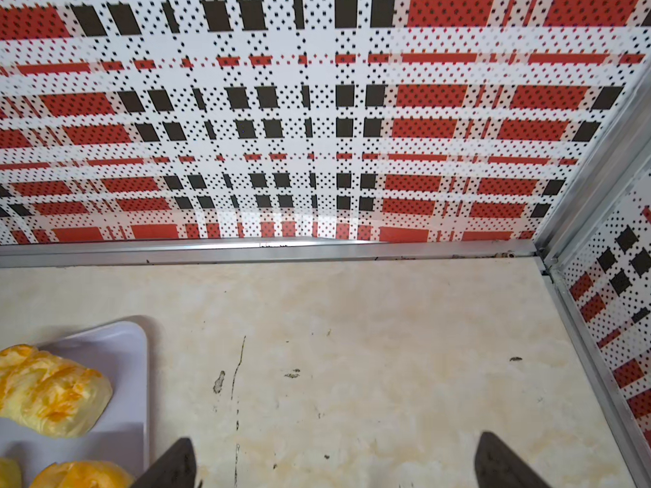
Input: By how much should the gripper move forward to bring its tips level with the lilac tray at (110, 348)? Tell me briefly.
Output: Approx. 22.2cm.
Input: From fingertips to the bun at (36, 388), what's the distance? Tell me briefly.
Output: approx 32.0cm
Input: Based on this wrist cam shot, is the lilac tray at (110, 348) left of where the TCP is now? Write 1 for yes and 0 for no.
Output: 1
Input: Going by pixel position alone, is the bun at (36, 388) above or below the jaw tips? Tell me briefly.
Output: In the image, the bun at (36, 388) is above the jaw tips.
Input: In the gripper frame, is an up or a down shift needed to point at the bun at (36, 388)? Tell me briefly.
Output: Go down.
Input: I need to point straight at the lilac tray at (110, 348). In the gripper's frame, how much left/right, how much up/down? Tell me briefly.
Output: Move the gripper 23.8cm to the left and 14.1cm down.
